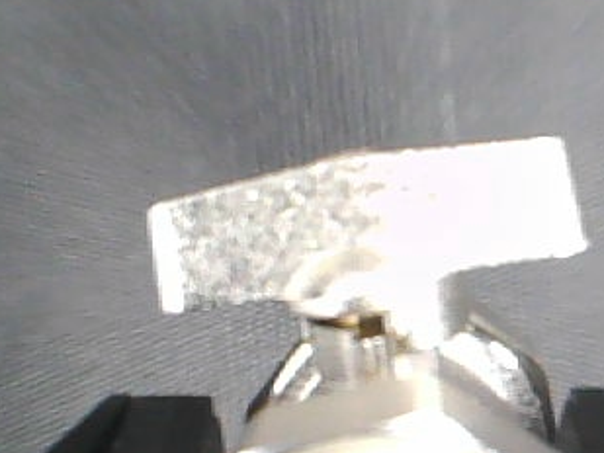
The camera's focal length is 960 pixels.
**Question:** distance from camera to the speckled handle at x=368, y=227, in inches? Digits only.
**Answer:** 4.0

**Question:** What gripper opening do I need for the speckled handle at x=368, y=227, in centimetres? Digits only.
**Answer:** 1.3

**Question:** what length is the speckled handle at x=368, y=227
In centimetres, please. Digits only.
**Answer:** 5.1

